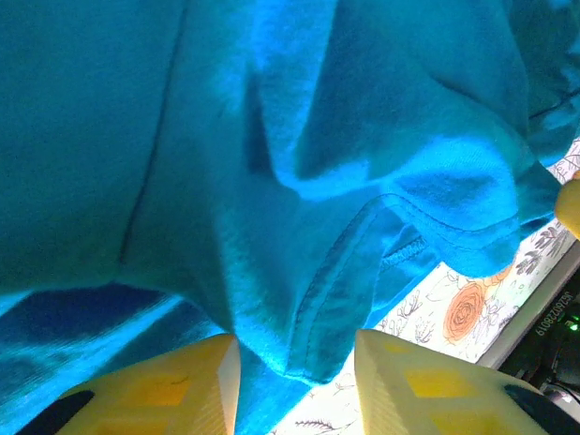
Operator: Of pixel (498, 64) and pixel (125, 289), which has the smaller depth? Reply in plain English.
Robot: I'd say pixel (125, 289).
